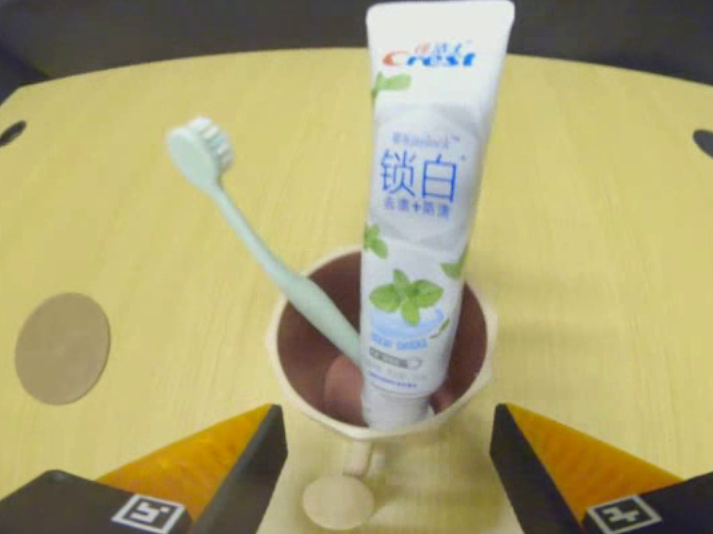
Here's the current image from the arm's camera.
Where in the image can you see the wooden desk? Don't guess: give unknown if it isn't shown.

(665, 298)

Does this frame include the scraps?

no

